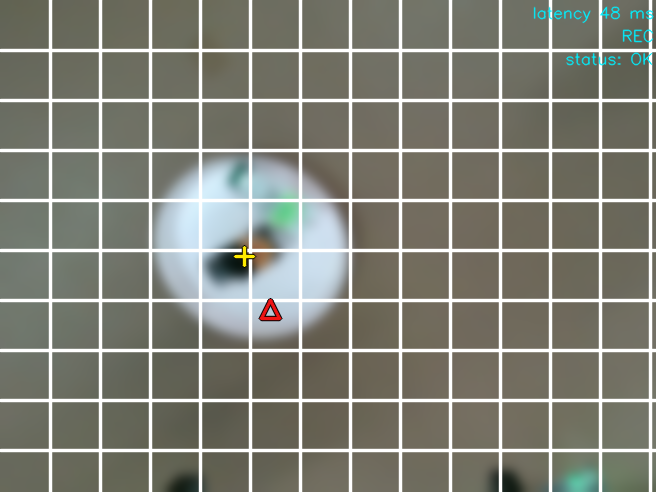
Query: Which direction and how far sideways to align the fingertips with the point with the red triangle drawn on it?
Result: left: 10.7cm
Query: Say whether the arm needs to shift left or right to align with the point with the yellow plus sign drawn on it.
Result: left
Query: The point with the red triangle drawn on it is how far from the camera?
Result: 51.1cm
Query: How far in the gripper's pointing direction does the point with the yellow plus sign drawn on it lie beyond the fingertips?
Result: 29.9cm
